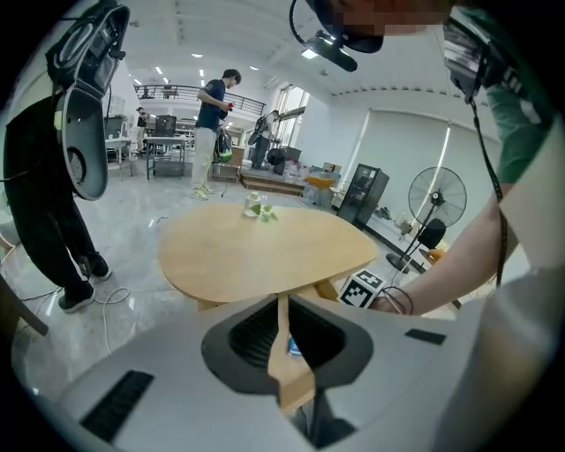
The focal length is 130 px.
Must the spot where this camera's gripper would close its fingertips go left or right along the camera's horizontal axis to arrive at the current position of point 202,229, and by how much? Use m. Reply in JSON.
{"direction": "left", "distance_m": 0.265}

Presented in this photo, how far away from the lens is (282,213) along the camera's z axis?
672 mm

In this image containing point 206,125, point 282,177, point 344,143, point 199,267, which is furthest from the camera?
point 282,177

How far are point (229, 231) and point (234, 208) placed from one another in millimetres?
182

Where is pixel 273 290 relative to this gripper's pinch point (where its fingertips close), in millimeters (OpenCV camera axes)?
(-26, 91, 171)

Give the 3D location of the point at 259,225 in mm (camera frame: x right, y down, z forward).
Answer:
(-83, -5, 512)

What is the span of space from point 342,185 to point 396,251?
6.122ft

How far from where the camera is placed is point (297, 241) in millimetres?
484

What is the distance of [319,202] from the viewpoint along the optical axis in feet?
9.785

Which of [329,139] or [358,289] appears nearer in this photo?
[358,289]

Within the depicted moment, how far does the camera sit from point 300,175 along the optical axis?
3540 mm

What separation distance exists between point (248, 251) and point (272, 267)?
0.277 ft

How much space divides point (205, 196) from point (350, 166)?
3082mm

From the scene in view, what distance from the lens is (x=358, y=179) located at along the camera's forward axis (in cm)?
183.7

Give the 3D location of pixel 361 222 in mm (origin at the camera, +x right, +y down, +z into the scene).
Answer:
(1347, -65, 2042)

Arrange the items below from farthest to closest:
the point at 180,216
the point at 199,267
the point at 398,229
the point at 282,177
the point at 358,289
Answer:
the point at 282,177
the point at 398,229
the point at 180,216
the point at 199,267
the point at 358,289

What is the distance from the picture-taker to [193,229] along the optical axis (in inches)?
15.18

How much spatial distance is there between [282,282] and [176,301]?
664mm

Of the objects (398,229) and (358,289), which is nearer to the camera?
(358,289)

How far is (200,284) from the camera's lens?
9.47 inches

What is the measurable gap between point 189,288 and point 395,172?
325.1cm

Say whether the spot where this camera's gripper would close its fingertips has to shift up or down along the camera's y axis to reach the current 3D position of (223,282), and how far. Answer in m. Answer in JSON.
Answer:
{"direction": "down", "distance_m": 0.069}

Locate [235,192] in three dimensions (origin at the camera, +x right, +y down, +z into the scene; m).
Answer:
(-0.811, -0.598, 2.236)

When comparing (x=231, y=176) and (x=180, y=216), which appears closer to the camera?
(x=180, y=216)

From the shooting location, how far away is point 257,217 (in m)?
0.561

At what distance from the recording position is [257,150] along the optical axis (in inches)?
134.50

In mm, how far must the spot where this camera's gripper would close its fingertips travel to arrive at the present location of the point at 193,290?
228
